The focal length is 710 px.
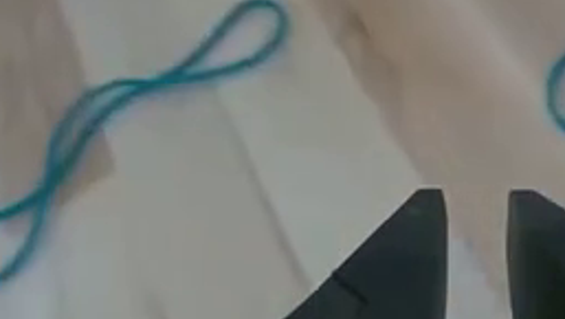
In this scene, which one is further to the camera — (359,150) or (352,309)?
(359,150)

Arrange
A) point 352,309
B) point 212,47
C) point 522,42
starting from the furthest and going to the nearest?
point 212,47, point 522,42, point 352,309

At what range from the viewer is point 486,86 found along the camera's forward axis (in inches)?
8.27

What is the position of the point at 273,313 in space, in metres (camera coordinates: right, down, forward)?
(-0.001, 0.044, 0.214)

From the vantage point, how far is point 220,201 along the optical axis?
237 millimetres

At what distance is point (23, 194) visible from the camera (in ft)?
0.907

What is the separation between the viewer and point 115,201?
25.7 centimetres

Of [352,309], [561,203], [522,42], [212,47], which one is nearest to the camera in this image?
[352,309]

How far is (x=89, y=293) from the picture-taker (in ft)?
0.809

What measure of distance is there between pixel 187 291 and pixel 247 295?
2.1 cm

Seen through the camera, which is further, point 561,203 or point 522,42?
point 522,42

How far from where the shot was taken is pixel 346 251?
0.693ft

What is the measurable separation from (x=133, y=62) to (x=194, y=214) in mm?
72

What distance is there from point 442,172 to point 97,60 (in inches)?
5.82

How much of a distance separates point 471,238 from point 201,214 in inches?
3.49

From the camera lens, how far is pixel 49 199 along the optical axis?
10.64 inches

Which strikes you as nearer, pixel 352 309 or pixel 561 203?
pixel 352 309

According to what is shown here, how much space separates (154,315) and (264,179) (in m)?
0.052

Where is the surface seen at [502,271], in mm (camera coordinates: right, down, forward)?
(59, 30, 189)

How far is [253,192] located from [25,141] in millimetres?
102

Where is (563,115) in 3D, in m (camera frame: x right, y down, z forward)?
(0.081, -0.012, 0.196)

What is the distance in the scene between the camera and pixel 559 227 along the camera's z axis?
0.286ft

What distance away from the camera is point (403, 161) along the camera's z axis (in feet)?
0.701
